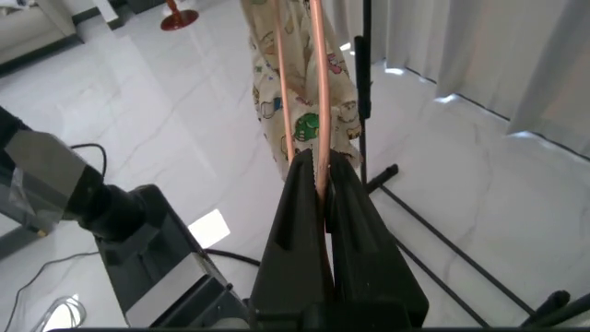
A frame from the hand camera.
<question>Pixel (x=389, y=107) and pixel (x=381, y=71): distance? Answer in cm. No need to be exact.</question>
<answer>roughly 33 centimetres</answer>
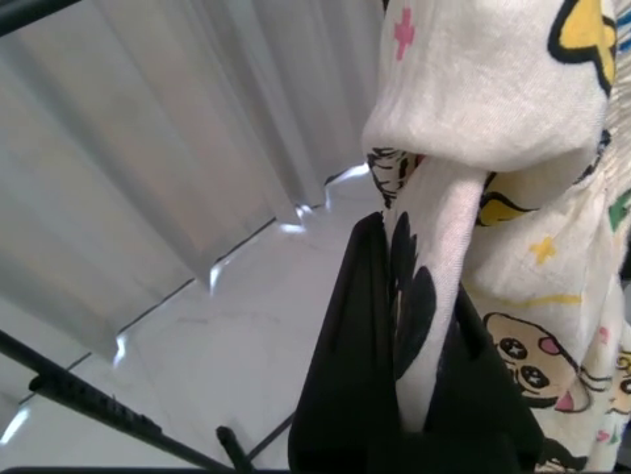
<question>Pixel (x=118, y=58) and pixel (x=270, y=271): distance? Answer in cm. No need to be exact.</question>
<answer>roughly 82 centimetres</answer>
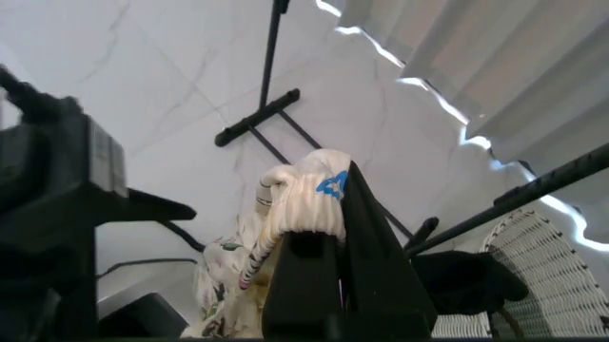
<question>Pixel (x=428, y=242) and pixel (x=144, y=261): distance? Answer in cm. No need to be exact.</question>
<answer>roughly 73 centimetres</answer>
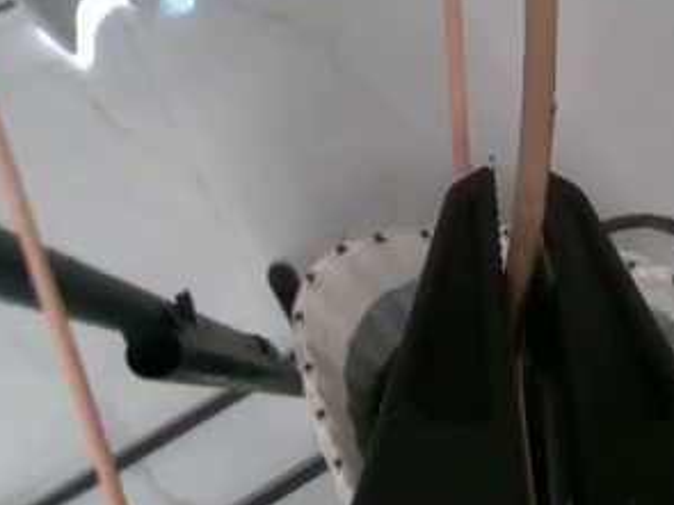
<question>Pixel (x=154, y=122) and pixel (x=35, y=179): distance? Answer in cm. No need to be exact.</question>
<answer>roughly 19 centimetres</answer>
